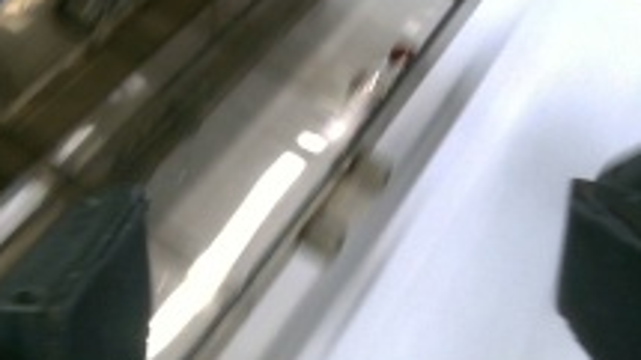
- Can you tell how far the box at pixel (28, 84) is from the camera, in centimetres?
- 15.2 centimetres.
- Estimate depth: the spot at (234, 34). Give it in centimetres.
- 23.5 centimetres.
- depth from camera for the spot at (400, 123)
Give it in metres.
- 0.251 metres.
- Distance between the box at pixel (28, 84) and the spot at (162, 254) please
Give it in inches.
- 3.1 inches.
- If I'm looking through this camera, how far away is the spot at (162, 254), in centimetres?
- 21.2 centimetres.
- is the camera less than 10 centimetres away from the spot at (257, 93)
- No.
